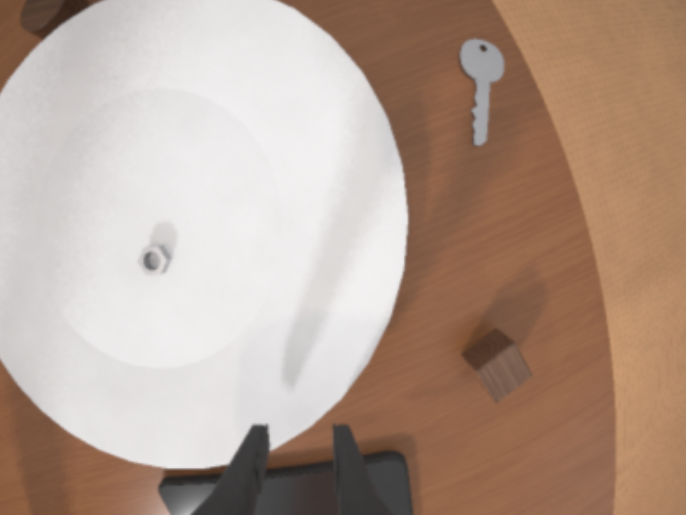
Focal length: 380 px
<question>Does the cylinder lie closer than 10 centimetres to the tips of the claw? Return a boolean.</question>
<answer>false</answer>
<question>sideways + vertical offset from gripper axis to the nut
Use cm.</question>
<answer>6.9 to the left; 6.9 up</answer>
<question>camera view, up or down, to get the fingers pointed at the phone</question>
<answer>down</answer>
